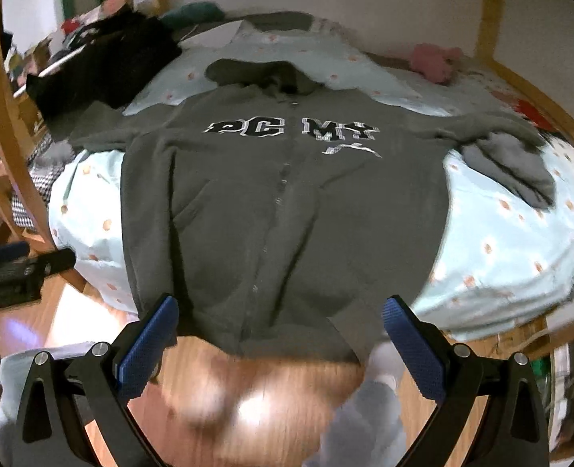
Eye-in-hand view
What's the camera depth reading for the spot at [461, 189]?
~39.3 cm
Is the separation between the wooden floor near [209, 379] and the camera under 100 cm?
yes
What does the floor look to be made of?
The floor looks like it is made of wood.
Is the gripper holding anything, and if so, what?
No, there is nothing held between its jaws.
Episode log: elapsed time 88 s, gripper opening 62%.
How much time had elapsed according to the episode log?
The elapsed time was 88 s.
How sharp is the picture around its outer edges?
Blurry and smeared.
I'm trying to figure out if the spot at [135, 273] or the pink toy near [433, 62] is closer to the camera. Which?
the spot at [135, 273]
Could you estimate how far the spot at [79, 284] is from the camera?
~77.9 cm
